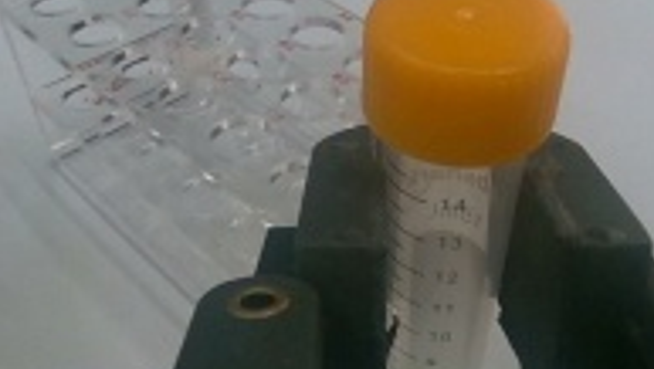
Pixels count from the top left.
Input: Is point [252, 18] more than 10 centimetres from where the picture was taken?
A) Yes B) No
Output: A)
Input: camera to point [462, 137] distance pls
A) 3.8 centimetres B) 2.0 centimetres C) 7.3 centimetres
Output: C)
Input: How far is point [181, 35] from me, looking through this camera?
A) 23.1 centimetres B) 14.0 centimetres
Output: A)
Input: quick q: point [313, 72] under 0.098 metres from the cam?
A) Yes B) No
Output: B)
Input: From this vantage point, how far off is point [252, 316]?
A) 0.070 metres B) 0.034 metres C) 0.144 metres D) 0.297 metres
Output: A)
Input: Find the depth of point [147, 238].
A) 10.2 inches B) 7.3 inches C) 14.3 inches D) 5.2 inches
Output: A)
